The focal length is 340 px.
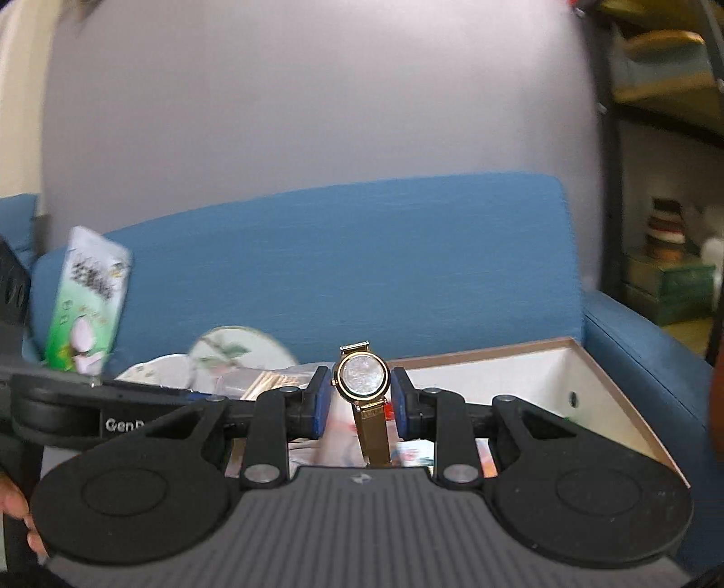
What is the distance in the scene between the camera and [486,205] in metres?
0.420

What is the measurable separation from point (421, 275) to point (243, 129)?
14.51 inches

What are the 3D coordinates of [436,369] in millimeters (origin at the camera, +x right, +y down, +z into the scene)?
(87, 86, 397)

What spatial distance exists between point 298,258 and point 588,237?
48.6cm

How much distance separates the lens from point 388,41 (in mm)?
423

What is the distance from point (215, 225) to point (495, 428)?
18.36 inches

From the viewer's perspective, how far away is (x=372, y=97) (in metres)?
0.455

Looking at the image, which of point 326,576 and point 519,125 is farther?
point 519,125

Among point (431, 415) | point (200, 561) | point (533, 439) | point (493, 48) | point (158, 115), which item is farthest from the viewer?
point (158, 115)

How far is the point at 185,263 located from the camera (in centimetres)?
45.0

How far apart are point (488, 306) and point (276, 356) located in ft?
0.927

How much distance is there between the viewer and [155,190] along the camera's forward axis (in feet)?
1.680

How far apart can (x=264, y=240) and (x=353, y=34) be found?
1.197 ft

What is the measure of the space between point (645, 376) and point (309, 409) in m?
0.372

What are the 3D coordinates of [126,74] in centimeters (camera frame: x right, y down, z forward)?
(-48.4, -45.4, 44.3)

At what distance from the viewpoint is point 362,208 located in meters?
0.434

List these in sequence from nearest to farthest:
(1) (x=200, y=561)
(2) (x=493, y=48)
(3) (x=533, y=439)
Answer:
1. (1) (x=200, y=561)
2. (3) (x=533, y=439)
3. (2) (x=493, y=48)

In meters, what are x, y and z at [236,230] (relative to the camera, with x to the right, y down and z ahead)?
(-0.180, -0.094, 0.446)

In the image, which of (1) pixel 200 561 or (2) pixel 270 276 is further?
(2) pixel 270 276

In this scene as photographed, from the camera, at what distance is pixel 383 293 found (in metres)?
0.425

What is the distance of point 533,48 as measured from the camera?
0.402 metres

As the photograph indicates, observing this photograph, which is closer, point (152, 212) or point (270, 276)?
point (270, 276)

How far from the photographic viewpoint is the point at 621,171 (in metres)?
0.414
